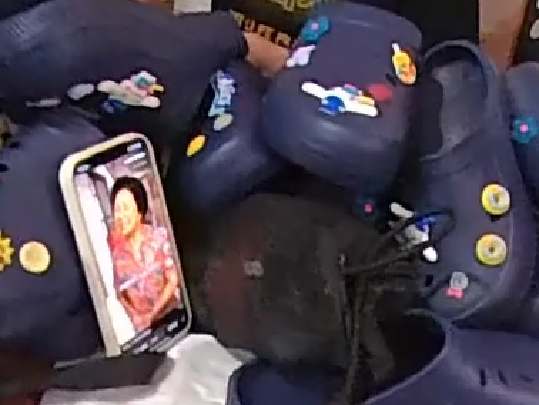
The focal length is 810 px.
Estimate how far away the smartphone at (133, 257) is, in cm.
59.6
